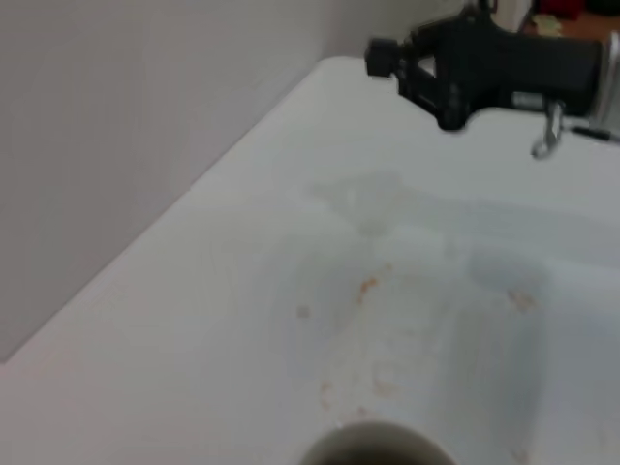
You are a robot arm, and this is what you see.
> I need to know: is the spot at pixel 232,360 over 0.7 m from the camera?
Nope
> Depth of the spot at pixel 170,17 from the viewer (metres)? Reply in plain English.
In camera coordinates, the spot at pixel 170,17 has a depth of 0.49 m.
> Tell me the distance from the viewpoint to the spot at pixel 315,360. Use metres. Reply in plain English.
The camera is separated from the spot at pixel 315,360 by 0.41 m.
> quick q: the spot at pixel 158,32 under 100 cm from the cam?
Yep
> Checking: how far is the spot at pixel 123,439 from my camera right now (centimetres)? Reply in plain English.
The spot at pixel 123,439 appears at a camera distance of 37 cm.
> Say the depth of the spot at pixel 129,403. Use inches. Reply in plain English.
The spot at pixel 129,403 is at a depth of 15 in.
